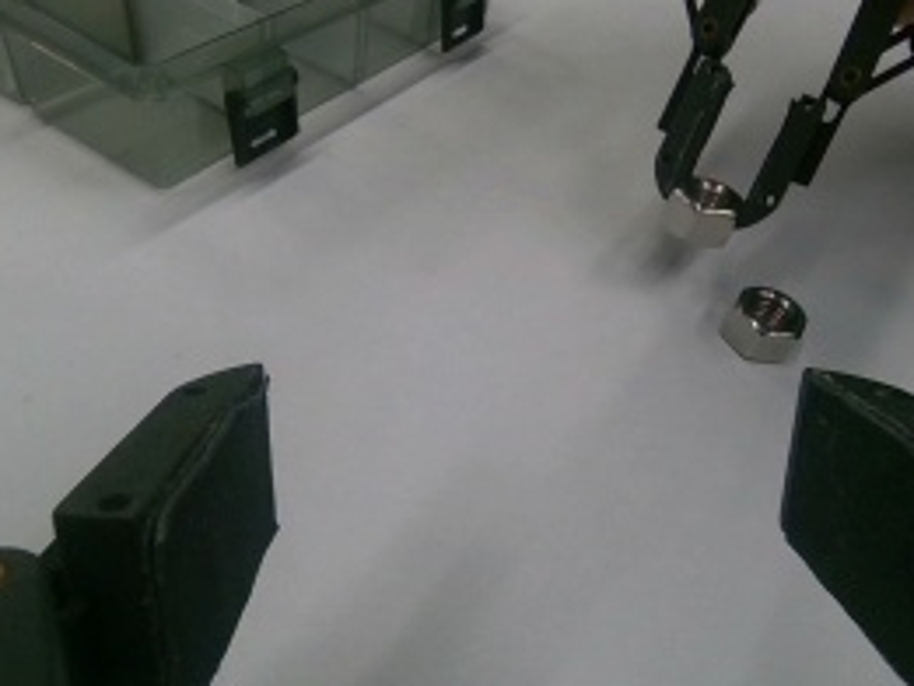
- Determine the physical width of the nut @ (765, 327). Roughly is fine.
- My estimate is 2 cm.
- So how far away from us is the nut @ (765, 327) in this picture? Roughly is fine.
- 22 cm or so.
